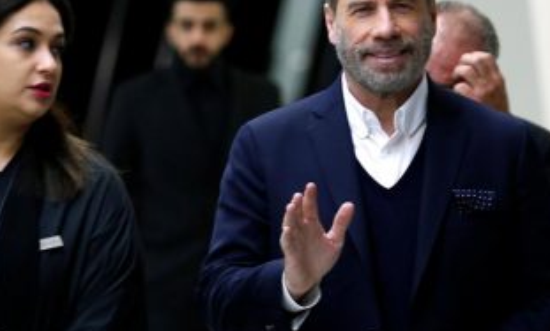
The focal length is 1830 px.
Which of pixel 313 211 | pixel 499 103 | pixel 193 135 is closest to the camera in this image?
pixel 313 211

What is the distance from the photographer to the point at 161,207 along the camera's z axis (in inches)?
269

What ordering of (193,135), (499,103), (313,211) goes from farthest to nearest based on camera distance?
(193,135) > (499,103) > (313,211)

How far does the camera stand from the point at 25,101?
143 inches

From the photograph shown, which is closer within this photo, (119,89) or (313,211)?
(313,211)

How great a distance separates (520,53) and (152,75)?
8.85ft

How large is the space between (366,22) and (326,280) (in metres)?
0.48

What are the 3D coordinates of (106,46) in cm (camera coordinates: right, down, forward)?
(-159, -112, 1726)

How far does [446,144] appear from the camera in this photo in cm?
338

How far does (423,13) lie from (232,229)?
21.0 inches

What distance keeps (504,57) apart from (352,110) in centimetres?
585

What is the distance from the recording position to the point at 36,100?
143 inches

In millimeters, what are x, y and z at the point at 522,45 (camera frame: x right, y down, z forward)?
(1220, -592, 9078)

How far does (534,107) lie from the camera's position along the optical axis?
9236 millimetres

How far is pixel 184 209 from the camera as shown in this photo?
680 centimetres

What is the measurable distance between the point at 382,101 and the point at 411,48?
0.45ft

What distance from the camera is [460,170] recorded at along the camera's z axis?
11.0 ft

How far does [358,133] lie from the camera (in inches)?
135

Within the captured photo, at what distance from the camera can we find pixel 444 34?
417 cm

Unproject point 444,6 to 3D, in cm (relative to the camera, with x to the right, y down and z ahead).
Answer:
(39, -37, 425)

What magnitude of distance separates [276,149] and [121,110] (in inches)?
140

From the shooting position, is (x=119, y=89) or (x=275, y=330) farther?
(x=119, y=89)
